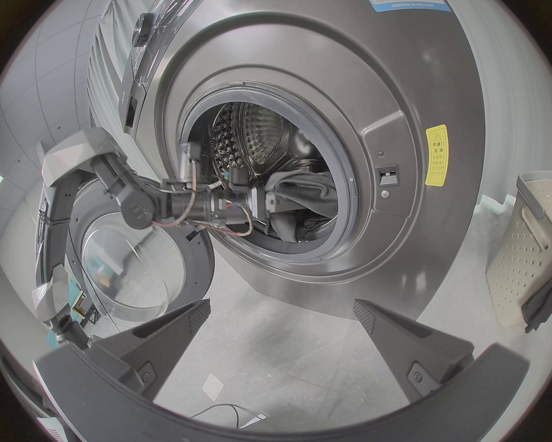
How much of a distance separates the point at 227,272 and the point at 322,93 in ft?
3.021

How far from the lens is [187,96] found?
163 millimetres

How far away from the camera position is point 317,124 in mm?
125

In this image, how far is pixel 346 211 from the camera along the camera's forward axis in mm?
174

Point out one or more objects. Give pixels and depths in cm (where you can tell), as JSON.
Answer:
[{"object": "door latch", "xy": [387, 174], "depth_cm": 12.6}, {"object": "basket", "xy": [518, 262]}]

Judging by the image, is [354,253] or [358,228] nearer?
[358,228]

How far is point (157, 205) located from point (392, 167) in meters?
0.282

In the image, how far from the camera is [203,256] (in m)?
0.383

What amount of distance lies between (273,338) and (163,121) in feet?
2.232

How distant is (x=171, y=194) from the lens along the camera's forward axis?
7.71 inches

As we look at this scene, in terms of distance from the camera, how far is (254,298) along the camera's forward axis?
2.115 ft

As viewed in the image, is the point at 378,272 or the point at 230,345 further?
the point at 230,345

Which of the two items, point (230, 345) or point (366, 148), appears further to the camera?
point (230, 345)

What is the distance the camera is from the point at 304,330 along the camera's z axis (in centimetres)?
44.7

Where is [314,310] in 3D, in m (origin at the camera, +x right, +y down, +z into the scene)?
(0.131, 0.306, 0.476)

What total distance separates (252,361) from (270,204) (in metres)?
0.552

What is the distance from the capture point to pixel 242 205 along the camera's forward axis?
234mm

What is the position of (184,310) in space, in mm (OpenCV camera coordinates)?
(-52, 50, 72)
